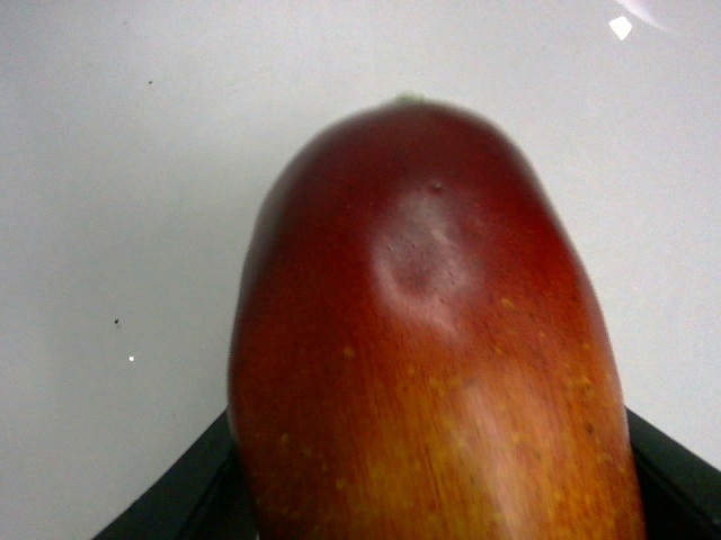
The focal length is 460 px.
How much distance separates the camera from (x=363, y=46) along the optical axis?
0.437ft

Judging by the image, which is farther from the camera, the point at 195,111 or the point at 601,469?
the point at 195,111

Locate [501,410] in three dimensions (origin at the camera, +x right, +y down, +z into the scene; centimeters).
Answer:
(1.7, 1.7, 6.0)

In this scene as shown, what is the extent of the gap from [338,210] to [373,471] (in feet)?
0.122

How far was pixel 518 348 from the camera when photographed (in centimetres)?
6.2

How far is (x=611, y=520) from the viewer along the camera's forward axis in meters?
0.061

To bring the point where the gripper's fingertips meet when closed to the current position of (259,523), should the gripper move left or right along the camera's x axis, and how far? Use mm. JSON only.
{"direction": "left", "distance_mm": 26}

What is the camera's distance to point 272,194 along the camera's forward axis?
0.082 m

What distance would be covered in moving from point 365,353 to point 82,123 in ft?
0.394

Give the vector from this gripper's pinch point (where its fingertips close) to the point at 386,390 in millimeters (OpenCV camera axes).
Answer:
(-7, -8, -40)

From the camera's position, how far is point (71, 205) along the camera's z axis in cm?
12.6

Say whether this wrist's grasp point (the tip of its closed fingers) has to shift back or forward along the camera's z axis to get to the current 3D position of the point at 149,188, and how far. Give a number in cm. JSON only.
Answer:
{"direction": "forward", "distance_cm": 2.7}

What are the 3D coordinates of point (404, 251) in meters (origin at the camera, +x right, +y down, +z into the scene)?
(0.005, -0.004, 0.065)

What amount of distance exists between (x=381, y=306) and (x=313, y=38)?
0.343 feet

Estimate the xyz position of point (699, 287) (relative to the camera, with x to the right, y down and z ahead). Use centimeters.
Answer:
(9.3, 0.2, 12.9)

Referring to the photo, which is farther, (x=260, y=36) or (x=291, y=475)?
(x=260, y=36)

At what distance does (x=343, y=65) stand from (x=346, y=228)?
0.086 meters

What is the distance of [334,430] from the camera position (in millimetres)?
60

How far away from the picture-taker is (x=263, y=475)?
6.5 cm

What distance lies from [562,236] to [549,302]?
13mm

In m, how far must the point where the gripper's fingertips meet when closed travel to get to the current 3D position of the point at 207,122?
0.093

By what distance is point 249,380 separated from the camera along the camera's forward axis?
6.8 cm

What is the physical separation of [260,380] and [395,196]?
0.111 ft

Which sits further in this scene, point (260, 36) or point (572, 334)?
point (260, 36)

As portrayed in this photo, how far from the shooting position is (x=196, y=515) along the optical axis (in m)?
0.062
